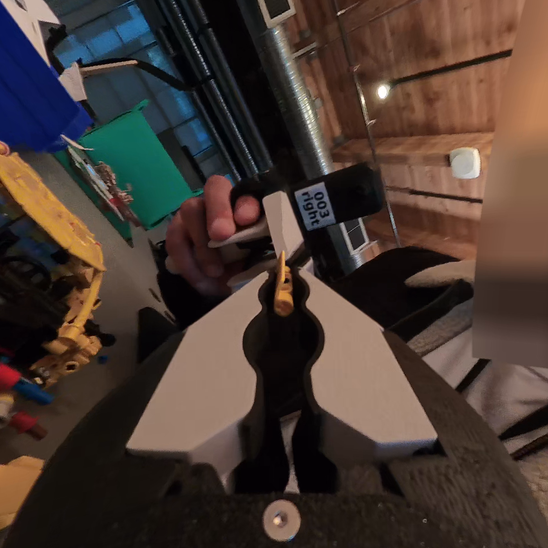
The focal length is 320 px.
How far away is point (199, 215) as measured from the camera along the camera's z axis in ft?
0.763

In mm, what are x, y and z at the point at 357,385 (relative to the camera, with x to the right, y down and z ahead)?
(21, 28, 74)

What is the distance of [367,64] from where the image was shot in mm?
3543

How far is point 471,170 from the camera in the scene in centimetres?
255.9

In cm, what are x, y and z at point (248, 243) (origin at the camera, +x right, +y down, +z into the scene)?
(-1.8, -2.0, 23.0)

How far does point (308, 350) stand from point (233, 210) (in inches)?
5.52

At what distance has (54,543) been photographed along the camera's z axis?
48 millimetres

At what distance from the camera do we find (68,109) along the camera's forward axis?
1.355ft

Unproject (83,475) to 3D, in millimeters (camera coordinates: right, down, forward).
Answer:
(-35, 38, 58)

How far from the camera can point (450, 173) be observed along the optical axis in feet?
10.891

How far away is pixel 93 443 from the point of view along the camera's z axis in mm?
64

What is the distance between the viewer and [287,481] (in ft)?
0.889

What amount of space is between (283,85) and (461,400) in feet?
13.494

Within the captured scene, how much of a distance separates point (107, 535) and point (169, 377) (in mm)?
36

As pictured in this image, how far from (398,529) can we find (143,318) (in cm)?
43.3

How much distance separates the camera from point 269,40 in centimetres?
338.1
